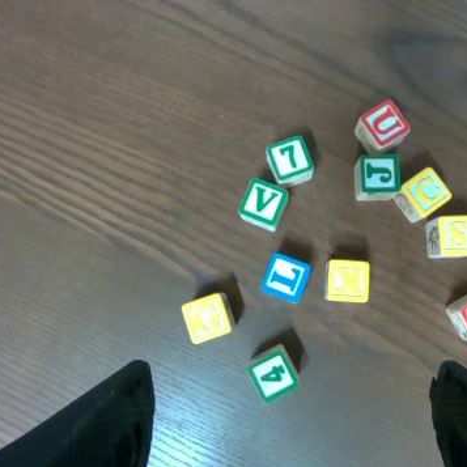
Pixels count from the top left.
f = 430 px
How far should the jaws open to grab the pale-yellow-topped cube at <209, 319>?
roughly 33 millimetres
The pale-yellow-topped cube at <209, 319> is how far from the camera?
I'd estimate 311 millimetres.
